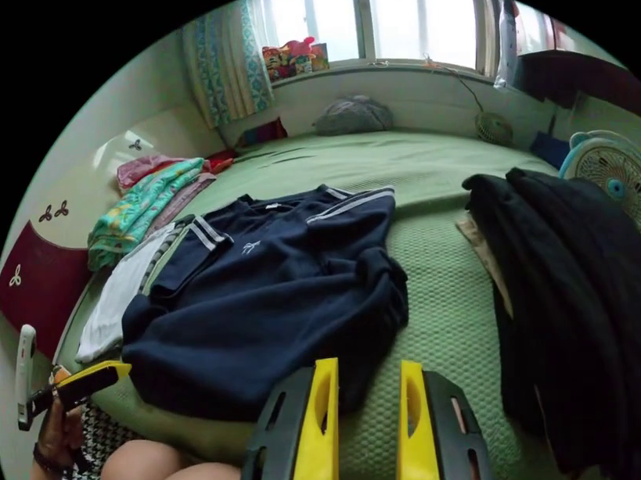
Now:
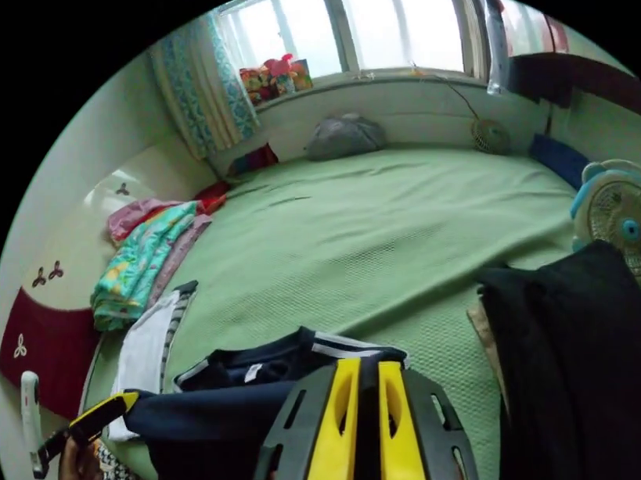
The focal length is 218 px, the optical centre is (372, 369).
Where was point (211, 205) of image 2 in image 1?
[217, 166]
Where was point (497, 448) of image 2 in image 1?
[496, 336]
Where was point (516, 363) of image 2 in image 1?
[505, 224]
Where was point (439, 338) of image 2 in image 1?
[426, 238]
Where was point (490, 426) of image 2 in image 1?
[485, 314]
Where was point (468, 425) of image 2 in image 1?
[459, 310]
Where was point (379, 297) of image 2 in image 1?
hidden
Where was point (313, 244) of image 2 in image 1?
[310, 182]
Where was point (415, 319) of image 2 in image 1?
[401, 224]
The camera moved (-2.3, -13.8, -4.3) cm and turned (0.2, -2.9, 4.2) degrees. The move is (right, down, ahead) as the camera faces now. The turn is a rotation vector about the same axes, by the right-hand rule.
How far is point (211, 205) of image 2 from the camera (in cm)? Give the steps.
Same point in image 1: (217, 166)
Lens distortion: too large to triangulate
Estimated depth: about 69.6 cm
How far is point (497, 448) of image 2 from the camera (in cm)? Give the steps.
Same point in image 1: (496, 336)
Lens distortion: too large to triangulate
Estimated depth: about 23.3 cm
